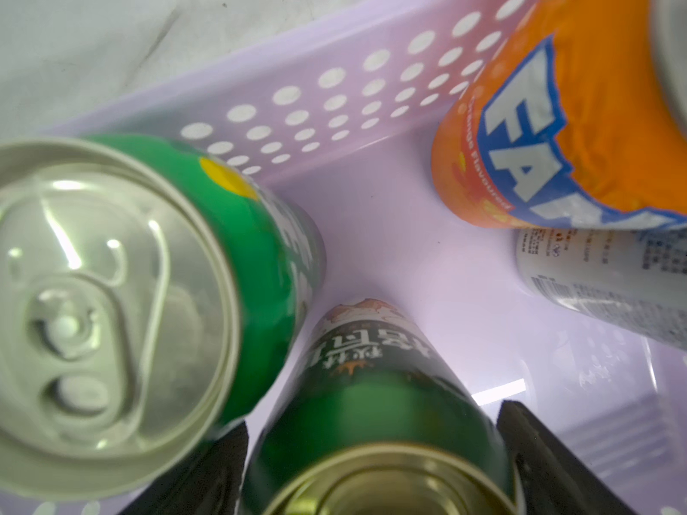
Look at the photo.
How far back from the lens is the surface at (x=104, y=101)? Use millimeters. 153
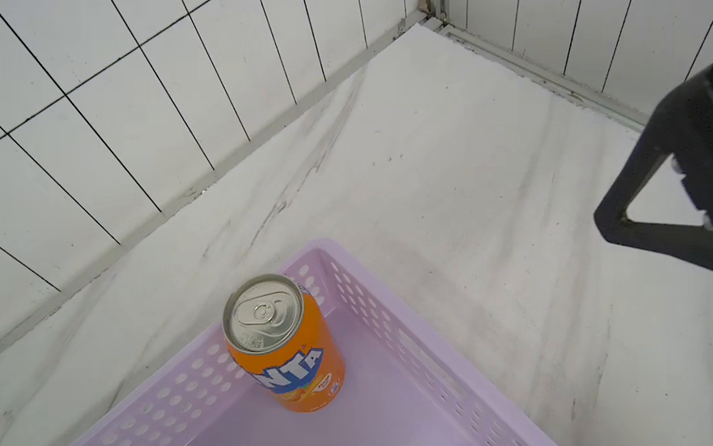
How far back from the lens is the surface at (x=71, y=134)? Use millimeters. 445
